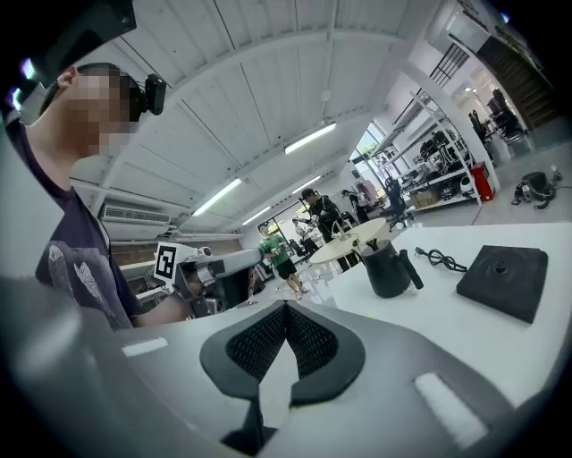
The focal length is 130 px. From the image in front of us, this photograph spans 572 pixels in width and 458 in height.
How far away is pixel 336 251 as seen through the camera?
1.281m

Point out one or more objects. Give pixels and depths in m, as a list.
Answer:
- kettle (386, 267): 0.331 m

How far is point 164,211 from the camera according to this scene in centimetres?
219.1

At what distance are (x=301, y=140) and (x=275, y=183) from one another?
78.74 inches

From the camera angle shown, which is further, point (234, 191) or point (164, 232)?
point (234, 191)

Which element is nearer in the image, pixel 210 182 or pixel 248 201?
pixel 210 182

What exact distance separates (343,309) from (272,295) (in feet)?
12.064

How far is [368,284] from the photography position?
48.0 centimetres

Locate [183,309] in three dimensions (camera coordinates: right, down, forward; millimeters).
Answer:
(-189, 139, 193)

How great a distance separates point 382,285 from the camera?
343mm

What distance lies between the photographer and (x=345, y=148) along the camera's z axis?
157.99 inches

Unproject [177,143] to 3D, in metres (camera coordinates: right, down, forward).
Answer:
(-1.421, -1.174, 1.275)

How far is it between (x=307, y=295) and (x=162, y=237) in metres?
3.418

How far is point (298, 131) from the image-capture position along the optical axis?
2335 millimetres

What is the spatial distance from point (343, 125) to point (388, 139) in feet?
3.884

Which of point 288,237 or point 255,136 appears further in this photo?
point 288,237

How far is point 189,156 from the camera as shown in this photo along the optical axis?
62.00 inches

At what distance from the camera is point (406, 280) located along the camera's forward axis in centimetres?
31.1
